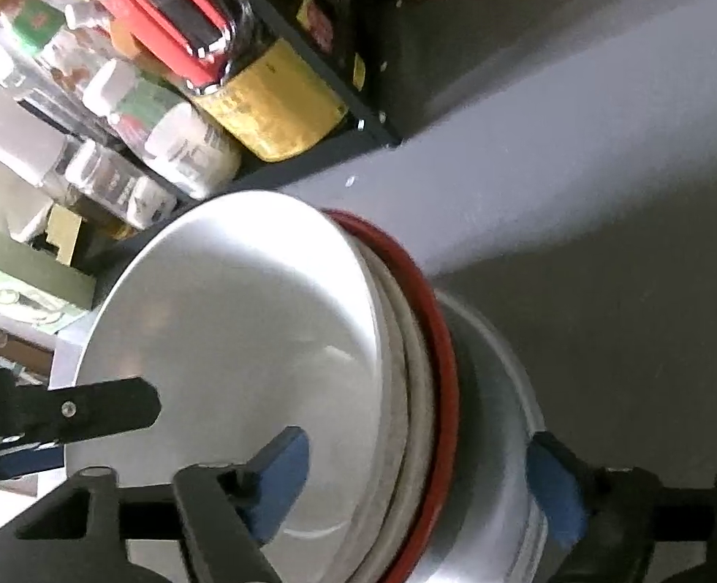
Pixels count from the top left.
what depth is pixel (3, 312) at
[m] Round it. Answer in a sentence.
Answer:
Relative to the camera, pixel (3, 312) sits at a depth of 0.48m.
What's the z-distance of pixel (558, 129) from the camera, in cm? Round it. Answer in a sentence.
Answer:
The z-distance from the camera to pixel (558, 129) is 29cm.
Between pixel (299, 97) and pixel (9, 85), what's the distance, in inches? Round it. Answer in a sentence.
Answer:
The direct distance between pixel (299, 97) and pixel (9, 85) works out to 12in.
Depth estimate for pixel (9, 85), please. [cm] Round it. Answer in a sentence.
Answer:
Looking through the camera, pixel (9, 85) is about 39cm away.
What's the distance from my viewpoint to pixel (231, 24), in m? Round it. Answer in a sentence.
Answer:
Pixel (231, 24) is at a depth of 0.28m.
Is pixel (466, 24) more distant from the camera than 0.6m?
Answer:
No.
